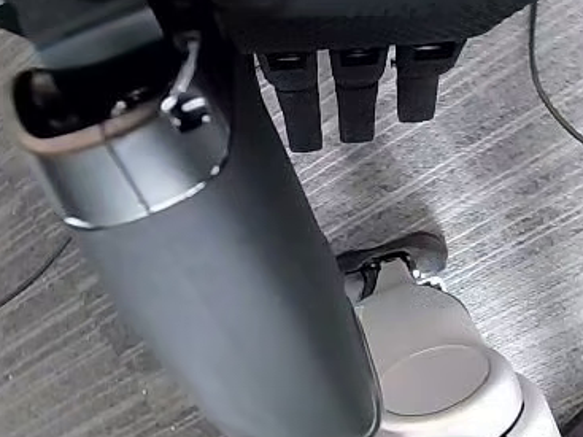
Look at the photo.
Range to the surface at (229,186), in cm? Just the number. 6.5
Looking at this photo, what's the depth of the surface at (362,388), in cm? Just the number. 9.0
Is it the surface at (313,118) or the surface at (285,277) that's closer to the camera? surface at (285,277)
